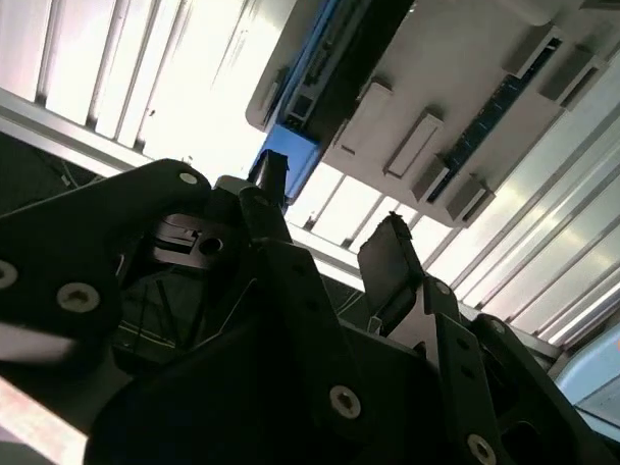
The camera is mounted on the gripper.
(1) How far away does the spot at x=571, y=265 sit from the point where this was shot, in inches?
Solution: 15.3 in
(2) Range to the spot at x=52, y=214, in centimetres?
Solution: 7.2 cm
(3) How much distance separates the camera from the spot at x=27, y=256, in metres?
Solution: 0.063 m
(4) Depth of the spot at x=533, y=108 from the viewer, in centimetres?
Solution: 30.3 cm
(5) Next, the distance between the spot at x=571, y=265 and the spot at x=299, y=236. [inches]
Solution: 10.3 in
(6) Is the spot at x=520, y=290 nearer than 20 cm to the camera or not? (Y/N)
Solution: N
